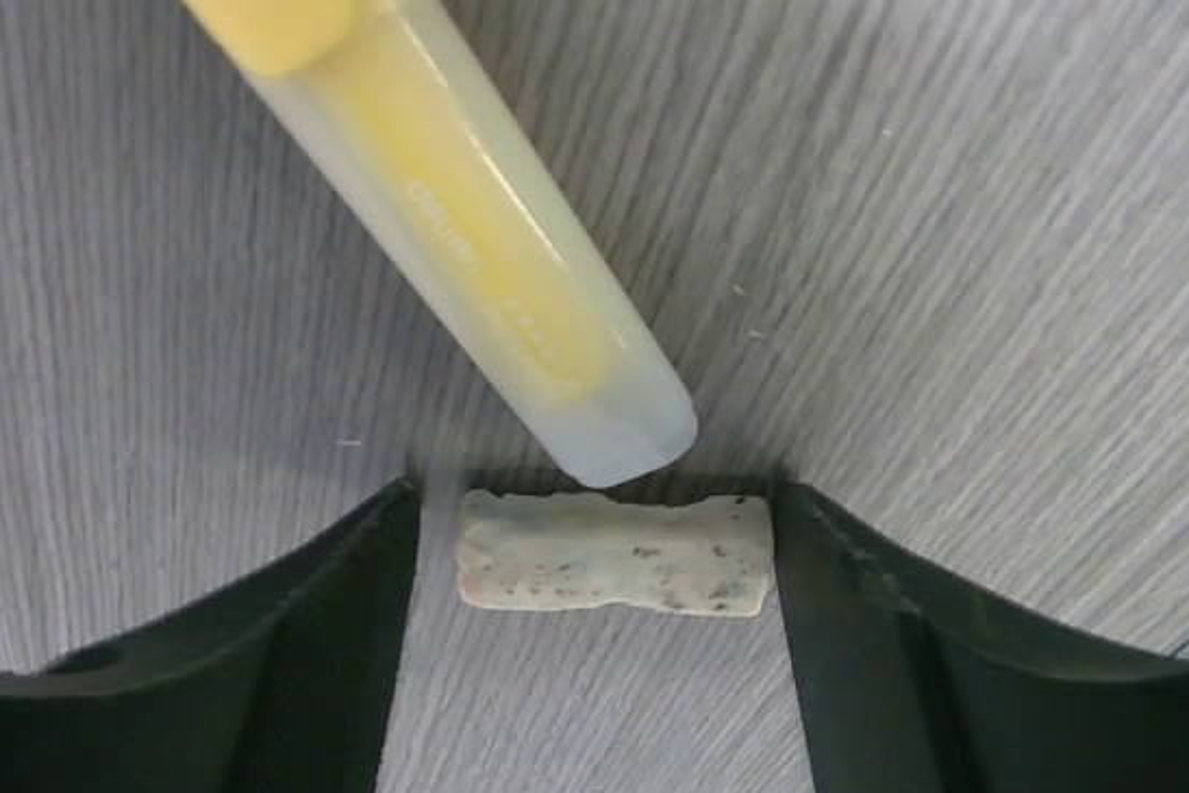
Verify: width of the beige block at pixel (x=614, y=550) > 3 cm? Reply YES or NO. NO
Sanity check: how long is the beige block at pixel (x=614, y=550) really (cm)? 5.4
